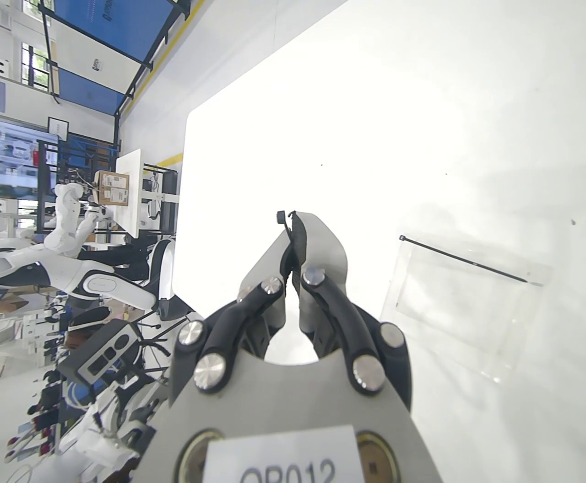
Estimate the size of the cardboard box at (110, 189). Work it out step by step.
Real size ≈ 23.0 cm
Opposite edges: (110, 205), (111, 171)
Apparent size = √((111 − 110)² + (205 − 171)²) = 34 px
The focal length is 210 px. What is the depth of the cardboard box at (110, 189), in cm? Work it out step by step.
Depth = focal length × real size ÷ apparent size = 210 × 23.0 ÷ 34 = 142.1 cm
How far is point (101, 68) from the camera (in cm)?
326.7
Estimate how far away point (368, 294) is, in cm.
25.6
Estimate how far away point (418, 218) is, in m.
0.22
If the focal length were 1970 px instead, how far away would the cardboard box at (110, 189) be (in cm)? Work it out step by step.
Depth = focal length × real size ÷ apparent size = 1970 × 23.0 ÷ 34 = 1332.6 cm
